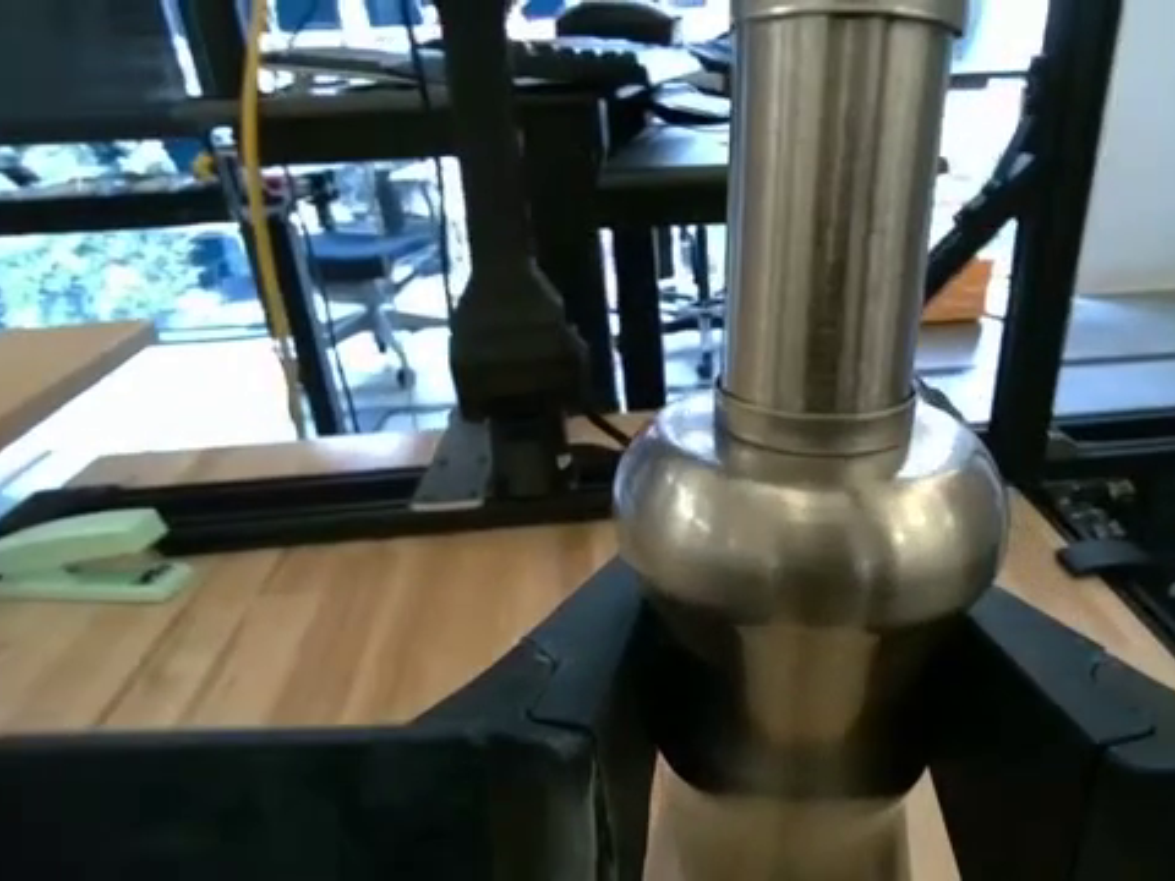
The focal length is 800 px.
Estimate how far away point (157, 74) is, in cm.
237.3
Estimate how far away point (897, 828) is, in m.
0.090
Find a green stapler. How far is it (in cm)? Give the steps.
Pixel: (82, 559)
Edge pixels: (85, 515), (85, 600)
Size in pixels = 600 - 515 = 85 px
True size ≈ 5.7 cm
Distance = focal length × true size / size in pixels = 800 × 5.7 / 85 = 53.6 cm
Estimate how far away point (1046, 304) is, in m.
0.567
